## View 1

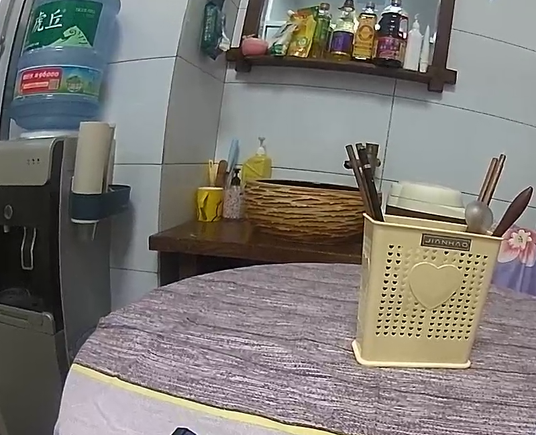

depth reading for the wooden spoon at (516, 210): 0.364 m
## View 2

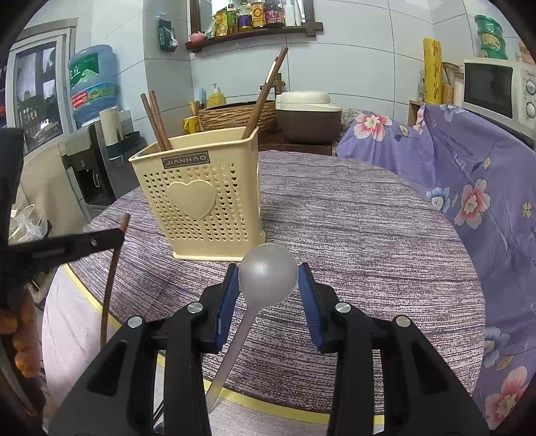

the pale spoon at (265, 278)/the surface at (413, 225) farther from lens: the surface at (413, 225)
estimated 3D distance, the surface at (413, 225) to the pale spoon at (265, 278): 0.295 m
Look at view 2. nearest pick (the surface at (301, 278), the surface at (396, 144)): the surface at (301, 278)
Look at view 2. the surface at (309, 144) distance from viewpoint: 0.681 m
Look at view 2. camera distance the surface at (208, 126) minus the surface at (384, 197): 0.419 m
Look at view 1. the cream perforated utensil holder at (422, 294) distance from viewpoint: 0.389 m
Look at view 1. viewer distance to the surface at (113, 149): 1.128 m
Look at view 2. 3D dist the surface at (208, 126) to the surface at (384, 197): 0.715 m
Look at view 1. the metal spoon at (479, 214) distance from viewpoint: 0.415 m
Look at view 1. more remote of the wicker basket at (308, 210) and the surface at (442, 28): the surface at (442, 28)
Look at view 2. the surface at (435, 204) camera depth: 0.592 m
